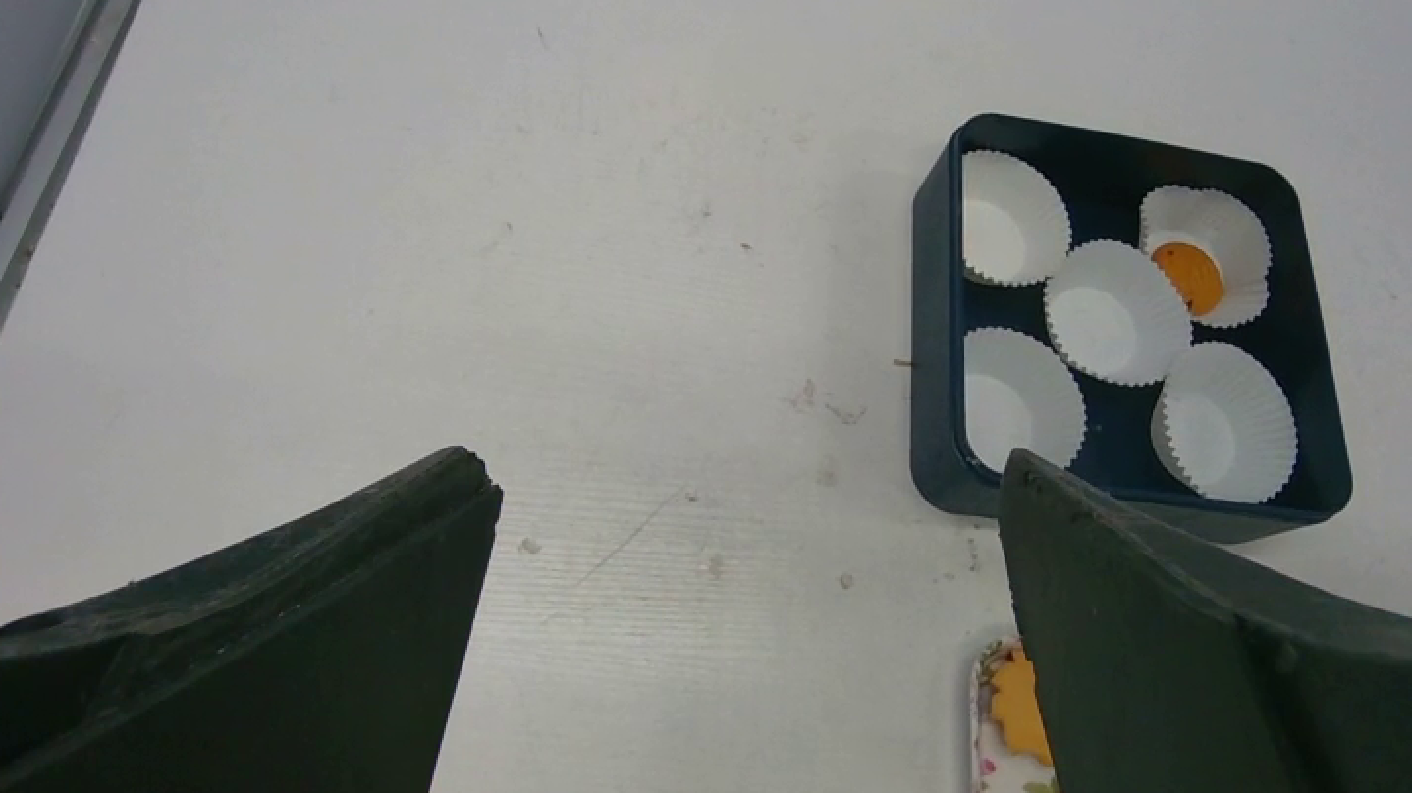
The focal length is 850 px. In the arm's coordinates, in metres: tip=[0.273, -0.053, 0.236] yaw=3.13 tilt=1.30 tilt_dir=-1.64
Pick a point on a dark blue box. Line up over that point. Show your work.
Dark blue box: pixel (1104, 167)
Going straight down, the gripper lands at: (655, 615)
Gap right in the image ≈ 0.217 m
Gap up in the image ≈ 0.228 m
Image right, in the arm's axes = (cos(yaw), sin(yaw)) = (cos(3.13), sin(3.13)) = (-1.000, 0.012)
Image up, in the arm's axes = (-sin(yaw), cos(yaw)) = (-0.012, -1.000)
Move = gap right × image right + gap up × image up = 0.217 × (-1.000, 0.012) + 0.228 × (-0.012, -1.000) = (-0.220, -0.225) m
New position = tip + move = (0.273, -0.053) + (-0.220, -0.225) = (0.053, -0.278) m
Length of the move = √((-0.220)² + (-0.225)²) = 0.315 m
Lined up to begin with (within 0.02 m)? 0.315 ≥ 0.02, so no
